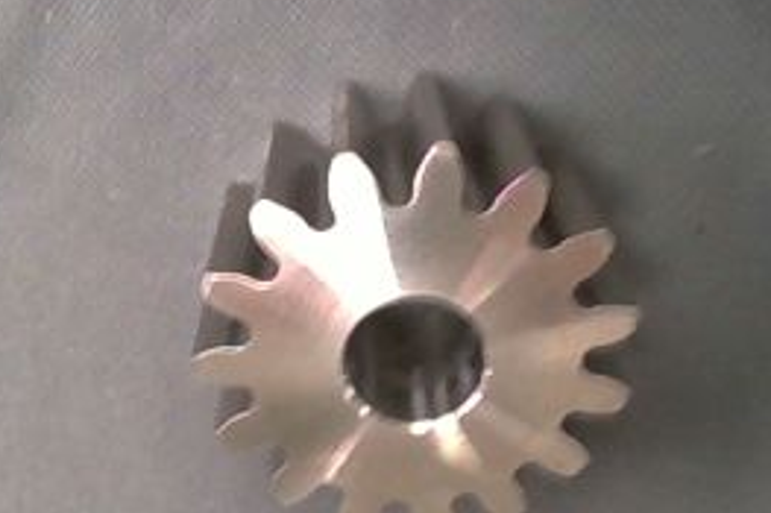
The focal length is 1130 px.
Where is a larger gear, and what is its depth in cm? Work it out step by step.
Location: (414, 356)
Opposite edges: (273, 153), (519, 470)
Size in pixels = √((519 − 273)² + (470 − 153)²) = 401 px
True size ≈ 5.2 cm
Depth = focal length × true size / size in pixels = 1130 × 5.2 / 401 = 14.7 cm
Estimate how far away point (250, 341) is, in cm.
13.7
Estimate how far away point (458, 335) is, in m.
0.144
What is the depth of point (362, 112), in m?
0.143
